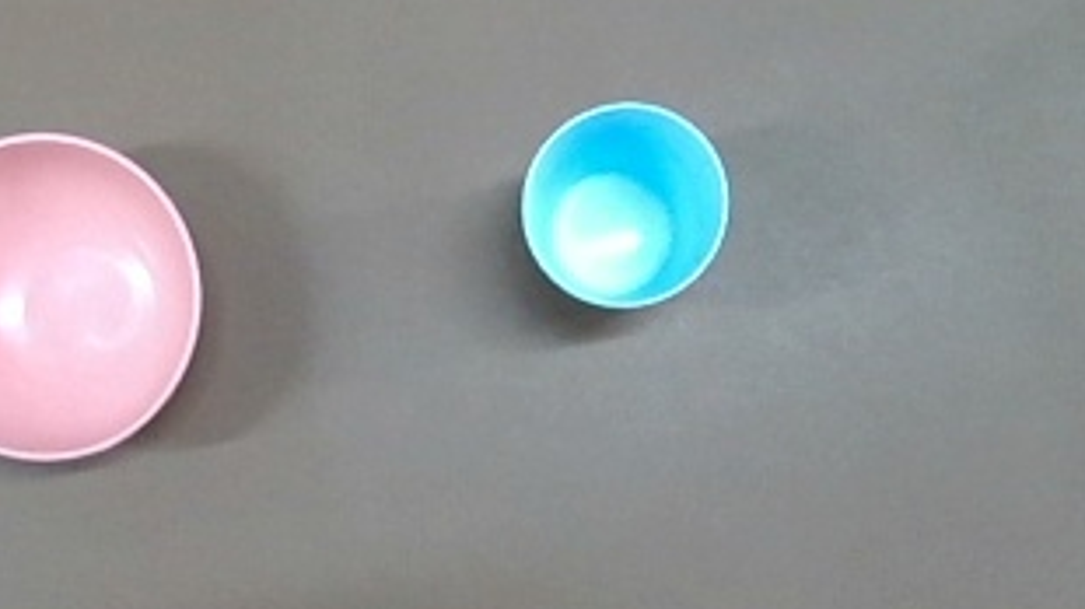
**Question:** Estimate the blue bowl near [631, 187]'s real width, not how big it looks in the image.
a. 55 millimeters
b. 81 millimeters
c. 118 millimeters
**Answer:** b

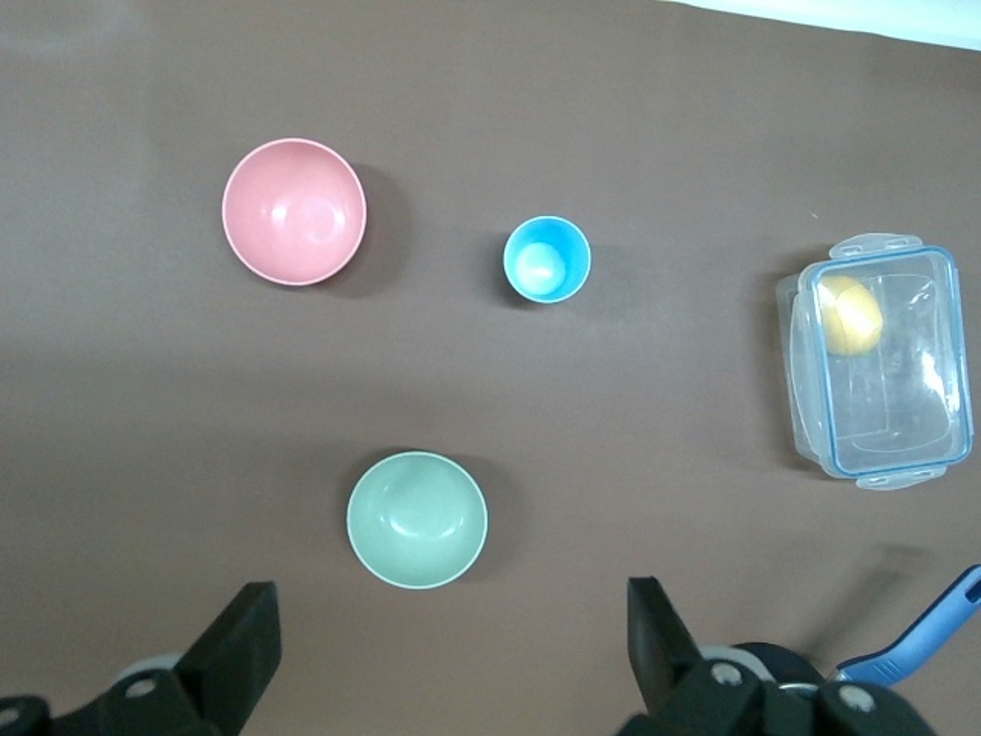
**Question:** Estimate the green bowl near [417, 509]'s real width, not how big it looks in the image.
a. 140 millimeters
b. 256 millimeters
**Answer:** a

